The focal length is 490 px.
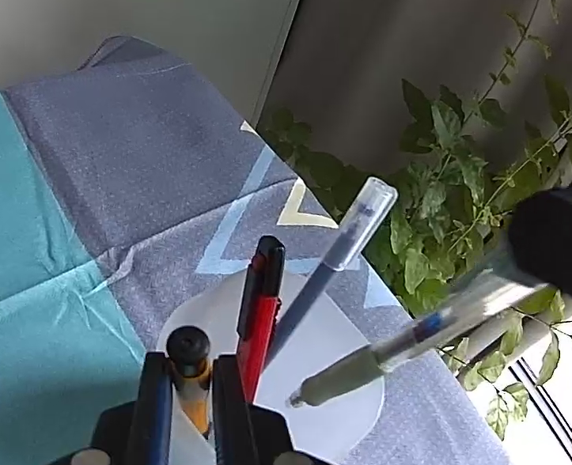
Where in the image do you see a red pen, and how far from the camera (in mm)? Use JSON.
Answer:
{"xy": [261, 300], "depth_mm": 159}

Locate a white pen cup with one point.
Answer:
(323,364)

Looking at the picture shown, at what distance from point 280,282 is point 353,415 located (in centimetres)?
5.0

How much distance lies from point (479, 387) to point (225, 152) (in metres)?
0.41

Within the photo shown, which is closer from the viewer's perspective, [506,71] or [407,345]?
[407,345]

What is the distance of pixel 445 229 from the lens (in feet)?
1.78

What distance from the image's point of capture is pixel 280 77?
937mm

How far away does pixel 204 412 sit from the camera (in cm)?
12.2

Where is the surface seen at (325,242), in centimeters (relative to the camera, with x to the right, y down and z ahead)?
(2.6, 0.6, 31.4)

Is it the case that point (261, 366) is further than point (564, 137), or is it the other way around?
point (564, 137)

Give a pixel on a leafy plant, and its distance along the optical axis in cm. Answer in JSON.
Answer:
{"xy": [473, 190], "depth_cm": 45.6}

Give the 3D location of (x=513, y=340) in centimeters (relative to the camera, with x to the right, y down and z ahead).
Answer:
(29.9, 13.4, 57.2)

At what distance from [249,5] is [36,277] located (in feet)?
1.96

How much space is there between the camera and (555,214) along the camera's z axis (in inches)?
3.62

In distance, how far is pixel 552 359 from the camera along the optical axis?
56.0 cm

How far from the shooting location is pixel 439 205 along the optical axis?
490mm

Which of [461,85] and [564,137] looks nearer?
[564,137]

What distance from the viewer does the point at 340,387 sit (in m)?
0.15

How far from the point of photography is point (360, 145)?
85.7cm

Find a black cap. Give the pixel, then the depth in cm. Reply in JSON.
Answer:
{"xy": [188, 356], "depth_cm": 10.5}

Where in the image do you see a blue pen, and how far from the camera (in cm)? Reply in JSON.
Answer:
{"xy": [342, 245], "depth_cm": 15.8}

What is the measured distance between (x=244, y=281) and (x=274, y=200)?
15.8 centimetres
